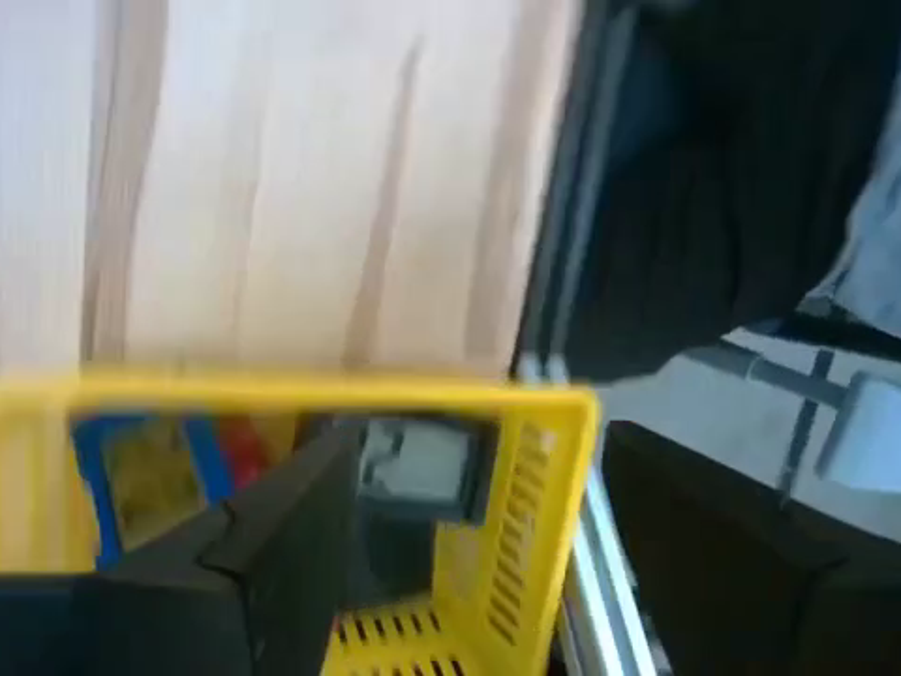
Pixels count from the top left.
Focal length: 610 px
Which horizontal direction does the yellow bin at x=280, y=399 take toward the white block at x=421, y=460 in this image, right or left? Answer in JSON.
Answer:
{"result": "right"}
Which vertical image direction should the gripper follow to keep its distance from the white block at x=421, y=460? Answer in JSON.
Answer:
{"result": "up"}
